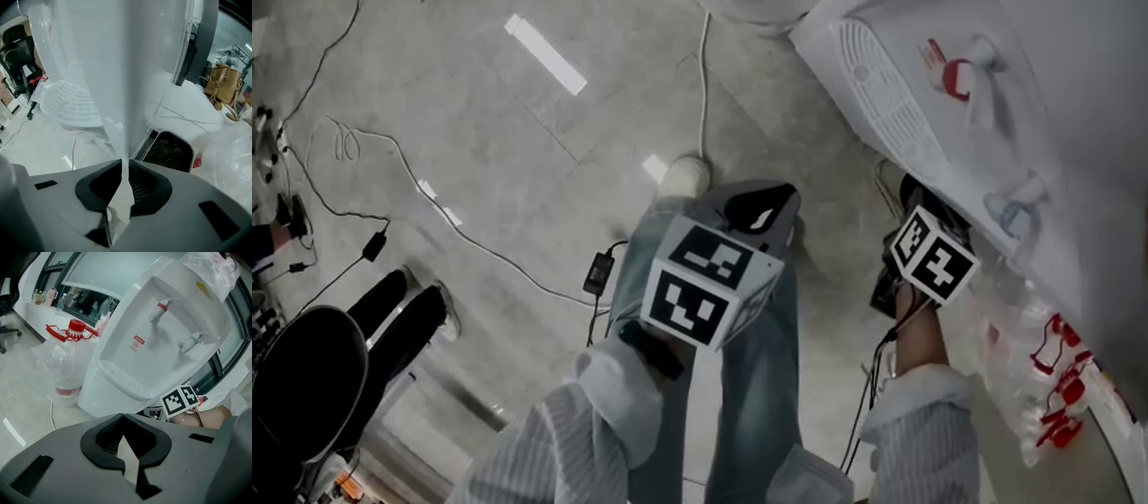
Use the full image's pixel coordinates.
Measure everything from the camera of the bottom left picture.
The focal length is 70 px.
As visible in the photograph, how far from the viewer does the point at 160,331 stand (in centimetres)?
17.9

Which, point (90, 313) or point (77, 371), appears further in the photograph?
point (90, 313)

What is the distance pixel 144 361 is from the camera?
233 mm

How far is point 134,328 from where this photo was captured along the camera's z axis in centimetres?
18.7

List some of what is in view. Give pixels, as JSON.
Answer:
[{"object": "large water bottle", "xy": [68, 360]}]

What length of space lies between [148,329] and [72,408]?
24.23 inches

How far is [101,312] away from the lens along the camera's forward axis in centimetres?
77.9

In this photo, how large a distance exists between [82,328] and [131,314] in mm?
203

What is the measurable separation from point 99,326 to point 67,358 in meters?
0.391

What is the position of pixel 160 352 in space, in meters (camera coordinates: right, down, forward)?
(0.103, -0.077, 0.207)

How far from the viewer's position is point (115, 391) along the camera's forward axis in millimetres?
286

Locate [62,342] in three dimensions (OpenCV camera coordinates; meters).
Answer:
(-0.219, -0.125, 0.194)

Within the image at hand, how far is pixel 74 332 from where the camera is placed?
0.219 metres

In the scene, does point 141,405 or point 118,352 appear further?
point 141,405

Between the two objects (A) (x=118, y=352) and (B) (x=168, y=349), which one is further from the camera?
(A) (x=118, y=352)

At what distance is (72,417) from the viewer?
399 mm

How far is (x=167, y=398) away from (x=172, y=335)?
17.7cm

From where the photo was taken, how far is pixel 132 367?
0.821 feet
